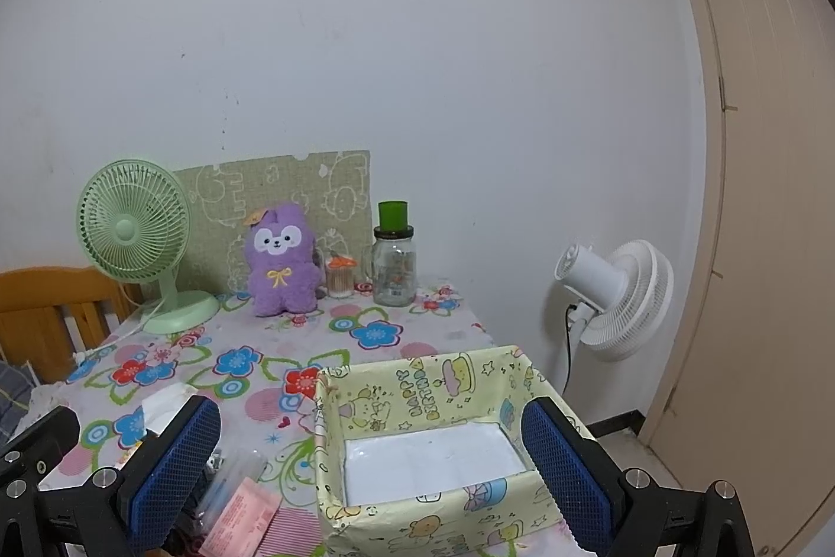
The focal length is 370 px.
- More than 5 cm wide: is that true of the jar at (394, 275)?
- yes
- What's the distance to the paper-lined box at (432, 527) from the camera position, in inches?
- Approximately 7.5 in.
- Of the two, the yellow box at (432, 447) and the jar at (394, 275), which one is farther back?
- That would be the jar.
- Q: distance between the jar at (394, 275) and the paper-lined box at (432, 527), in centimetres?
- Straight line: 49.2 cm.
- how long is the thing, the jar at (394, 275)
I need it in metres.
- I'd guess 0.190 m.
